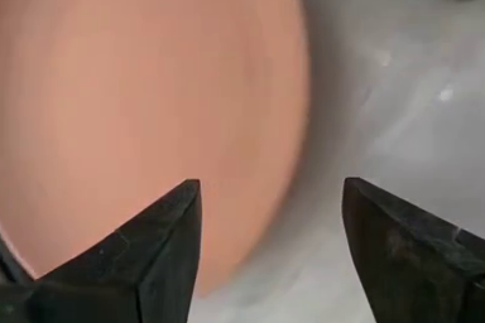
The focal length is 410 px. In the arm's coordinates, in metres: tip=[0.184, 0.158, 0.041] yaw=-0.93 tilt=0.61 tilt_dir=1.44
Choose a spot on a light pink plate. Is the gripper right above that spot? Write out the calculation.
Light pink plate: at (139, 71)
Spot straight below the gripper: (335, 182)
Gap right in the image: about -0.096 m
Gap up in the image: about 0.053 m
Image right, in the arm's axes = (cos(yaw), sin(yaw)) = (cos(-0.93), sin(-0.93)) = (0.598, -0.802)
Image up, in the arm's axes = (-sin(yaw), cos(yaw)) = (0.802, 0.598)
Move = gap right * image right + gap up * image up = -0.096 * (0.598, -0.802) + 0.053 * (0.802, 0.598) = (-0.015, 0.109) m
New position = tip + move = (0.184, 0.158) + (-0.015, 0.109) = (0.169, 0.267) m
Distance to move = sqrt((-0.015)^2 + 0.109^2) = 0.110 m
Lined up (within 0.02 m)? 0.110 >= 0.02, so no
